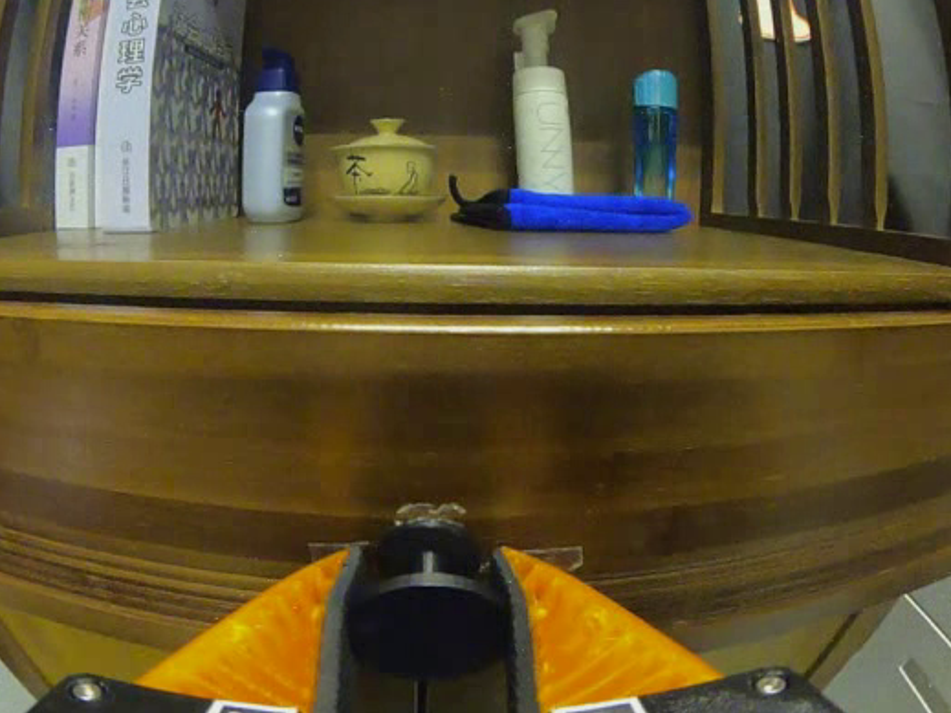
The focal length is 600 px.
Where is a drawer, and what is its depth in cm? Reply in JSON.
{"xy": [409, 442], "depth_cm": 15.5}
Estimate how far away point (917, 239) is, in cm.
24.1
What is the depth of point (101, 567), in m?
0.159
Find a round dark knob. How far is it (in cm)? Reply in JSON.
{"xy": [424, 607], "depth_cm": 11.6}
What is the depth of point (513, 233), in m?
0.341
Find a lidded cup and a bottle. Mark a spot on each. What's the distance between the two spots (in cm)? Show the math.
Lidded cup: pixel (385, 167), depth: about 39.9 cm
Bottle: pixel (273, 143), depth: about 38.1 cm
Offset across the image: about 7.6 cm
Depth offset = 39.9 - 38.1 = 1.8 cm
Total distance = sqrt(offset across the image^2 + depth offset^2) = sqrt(7.6^2 + 1.8^2) = 7.8 cm
